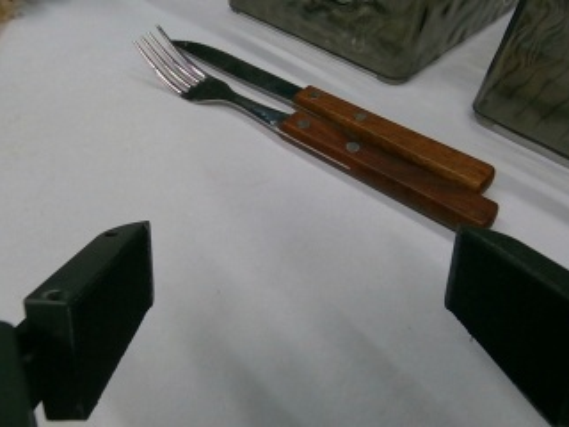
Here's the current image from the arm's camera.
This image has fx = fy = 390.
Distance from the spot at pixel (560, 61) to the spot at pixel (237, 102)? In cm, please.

13.8 cm

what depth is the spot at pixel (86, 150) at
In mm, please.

185 mm

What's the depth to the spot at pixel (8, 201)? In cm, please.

16.5 cm

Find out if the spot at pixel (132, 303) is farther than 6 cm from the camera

yes

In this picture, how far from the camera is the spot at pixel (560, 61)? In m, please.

0.153 m

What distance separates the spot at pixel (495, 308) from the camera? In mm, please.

83 mm

